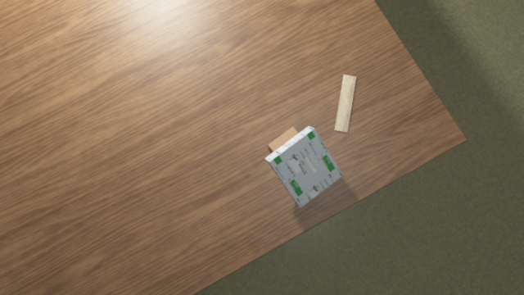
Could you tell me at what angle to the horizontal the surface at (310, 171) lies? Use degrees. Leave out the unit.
30
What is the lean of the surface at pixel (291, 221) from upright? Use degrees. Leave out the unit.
90
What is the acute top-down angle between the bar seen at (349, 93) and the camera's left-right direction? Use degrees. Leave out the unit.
79
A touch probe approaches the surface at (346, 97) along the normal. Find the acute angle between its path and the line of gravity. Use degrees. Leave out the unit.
0
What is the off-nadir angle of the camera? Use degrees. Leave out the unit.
12
